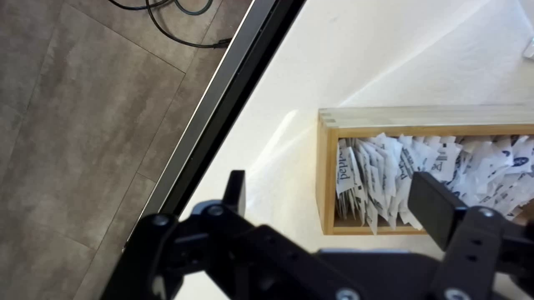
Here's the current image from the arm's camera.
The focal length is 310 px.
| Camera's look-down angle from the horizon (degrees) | 69 |
